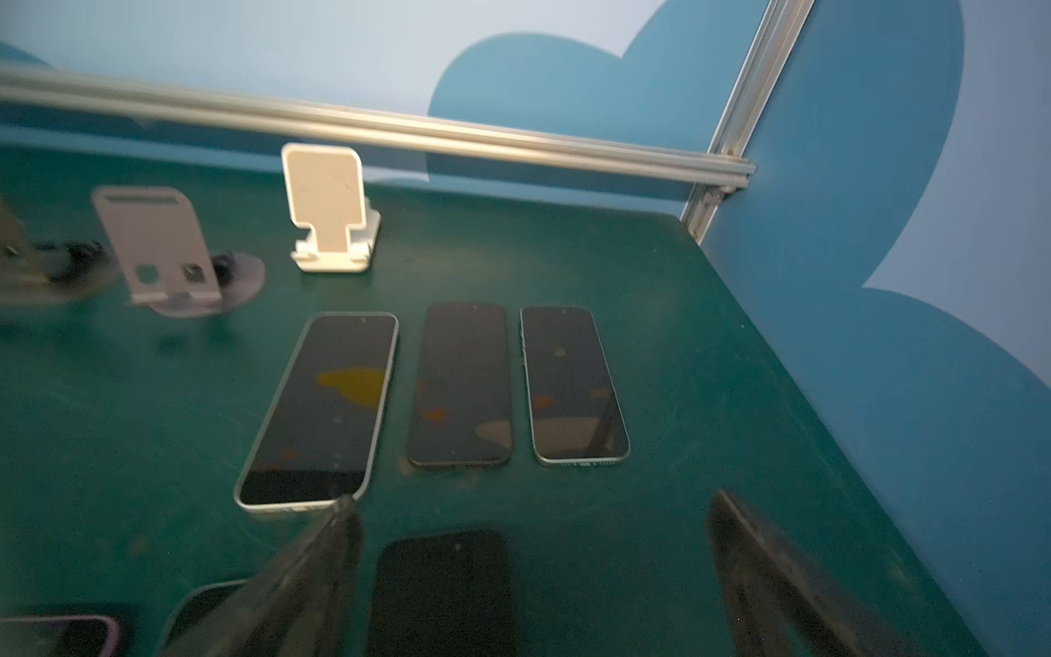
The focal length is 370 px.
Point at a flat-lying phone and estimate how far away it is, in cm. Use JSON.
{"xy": [461, 409], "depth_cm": 27.0}
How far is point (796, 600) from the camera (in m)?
0.07
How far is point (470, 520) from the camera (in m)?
0.22
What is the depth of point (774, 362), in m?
0.36
